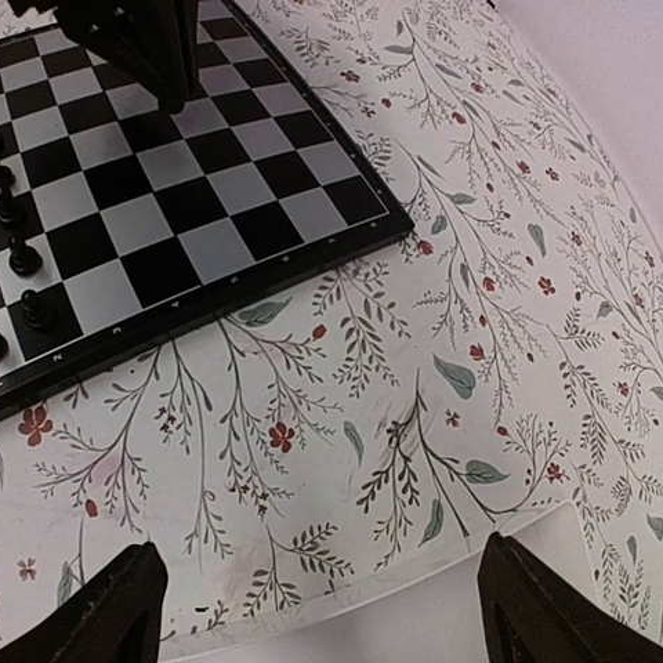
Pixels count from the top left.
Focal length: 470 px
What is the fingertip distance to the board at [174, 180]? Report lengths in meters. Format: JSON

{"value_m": 0.221}

